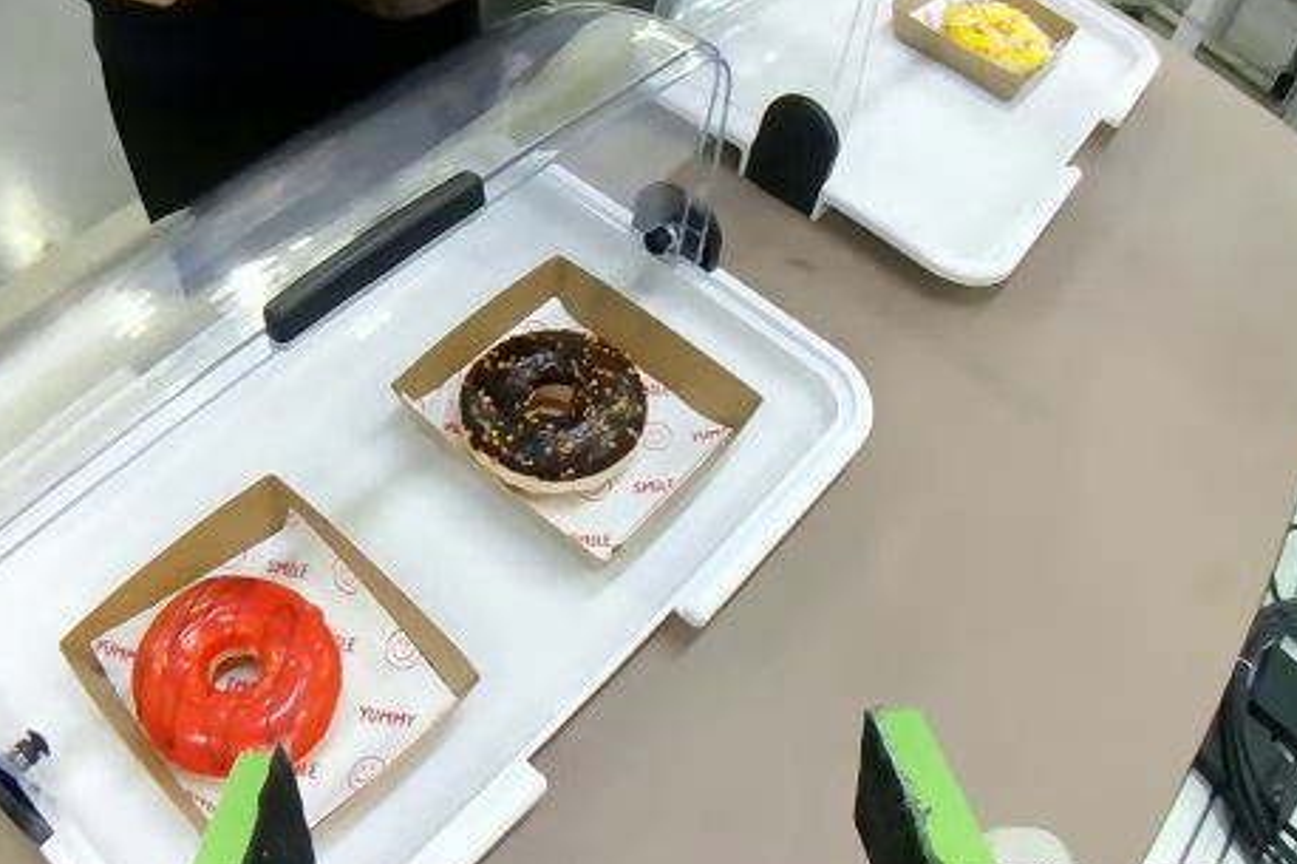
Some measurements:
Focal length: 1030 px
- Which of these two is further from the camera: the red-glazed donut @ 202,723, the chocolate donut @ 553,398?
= chocolate donut
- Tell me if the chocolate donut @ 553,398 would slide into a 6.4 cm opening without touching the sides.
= No
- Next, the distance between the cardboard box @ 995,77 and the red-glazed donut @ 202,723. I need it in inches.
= 27.8
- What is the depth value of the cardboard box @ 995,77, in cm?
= 71.6
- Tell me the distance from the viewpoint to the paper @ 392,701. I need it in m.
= 0.442
